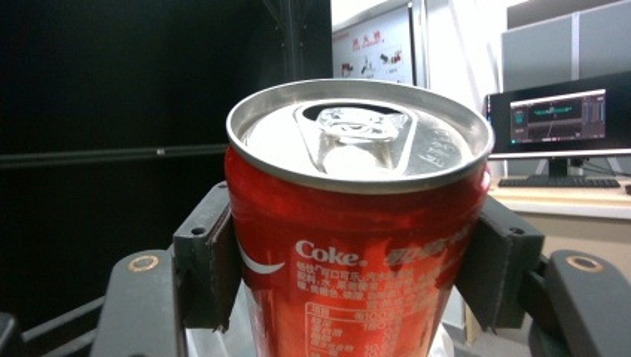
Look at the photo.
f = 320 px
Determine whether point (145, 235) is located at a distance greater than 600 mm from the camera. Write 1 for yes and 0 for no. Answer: 1
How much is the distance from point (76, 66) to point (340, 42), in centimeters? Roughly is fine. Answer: 130 cm
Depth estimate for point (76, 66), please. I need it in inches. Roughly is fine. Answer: 45 in
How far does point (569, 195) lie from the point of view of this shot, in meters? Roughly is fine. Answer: 1.33 m
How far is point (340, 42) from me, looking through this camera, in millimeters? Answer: 1871 mm
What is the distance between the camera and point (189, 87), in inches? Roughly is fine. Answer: 55 in
